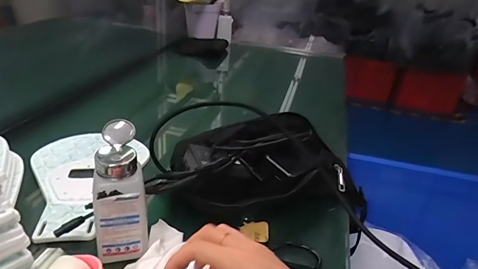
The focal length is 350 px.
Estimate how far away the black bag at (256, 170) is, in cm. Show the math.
Edges: (169, 169), (347, 168)
True size ≈ 26.3 cm
Size in pixels = √((347 − 169)² + (169 − 168)²) = 178 px
Distance from the camera = focal length × true size ÷ size in pixels = 350 × 26.3 ÷ 178 = 51.7 cm
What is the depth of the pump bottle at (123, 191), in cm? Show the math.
Edges: (113, 119), (124, 260)
True size ≈ 15.6 cm
Size in pixels = √((124 − 113)² + (260 − 119)²) = 141 px
Distance from the camera = focal length × true size ÷ size in pixels = 350 × 15.6 ÷ 141 = 38.7 cm
